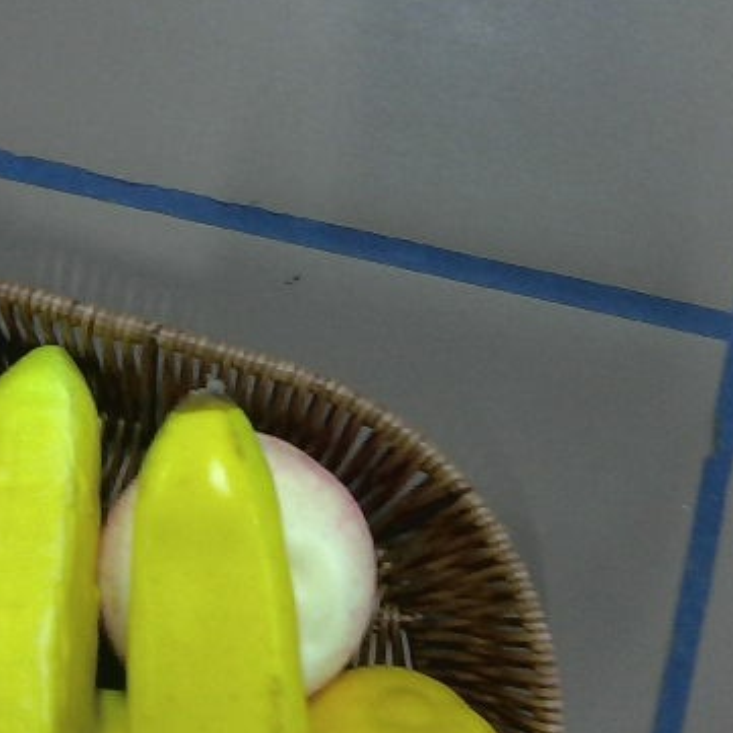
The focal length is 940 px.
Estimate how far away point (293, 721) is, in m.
0.219
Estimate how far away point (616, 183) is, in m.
0.336
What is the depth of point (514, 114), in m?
0.339
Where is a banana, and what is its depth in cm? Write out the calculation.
Location: (216, 675)
Opposite edges: (131, 610), (293, 601)
Span in pixels = √((293 − 131)² + (610 − 601)²) = 162 px
True span ≈ 3.8 cm
Distance = focal length × true span / span in pixels = 940 × 3.8 / 162 = 22.0 cm
